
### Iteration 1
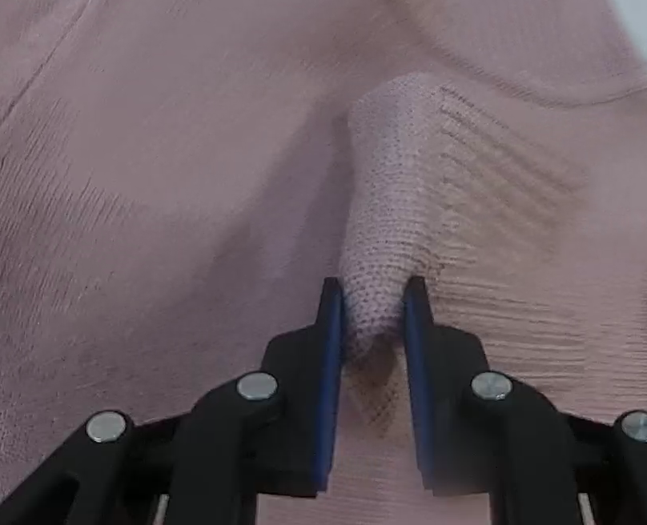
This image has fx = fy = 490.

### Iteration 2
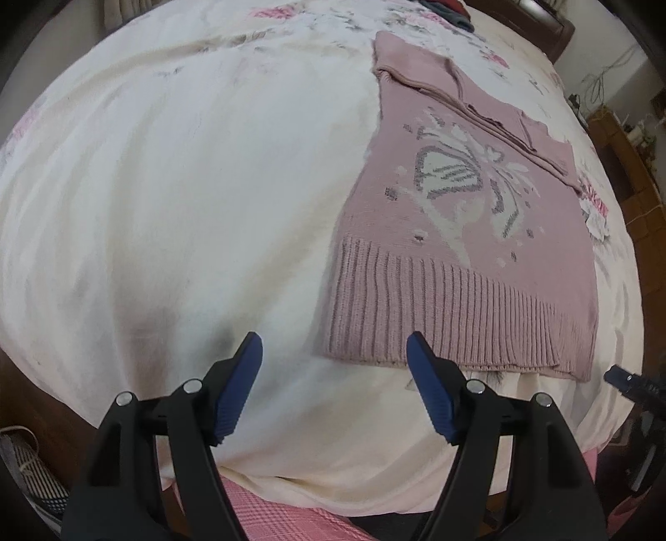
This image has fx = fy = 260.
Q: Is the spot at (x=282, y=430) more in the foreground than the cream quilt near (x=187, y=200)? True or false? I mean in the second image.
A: True
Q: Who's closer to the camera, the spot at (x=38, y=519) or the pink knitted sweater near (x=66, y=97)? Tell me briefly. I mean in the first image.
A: Looks like the spot at (x=38, y=519).
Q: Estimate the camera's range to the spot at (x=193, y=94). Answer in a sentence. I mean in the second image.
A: That's 7.3 inches.
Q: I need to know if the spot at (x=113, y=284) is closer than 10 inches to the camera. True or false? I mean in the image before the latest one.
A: True
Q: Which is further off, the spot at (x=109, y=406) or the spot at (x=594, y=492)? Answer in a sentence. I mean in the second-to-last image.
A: The spot at (x=109, y=406) is further.
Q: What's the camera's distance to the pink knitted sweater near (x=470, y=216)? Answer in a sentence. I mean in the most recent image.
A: The depth is 8.4 inches.
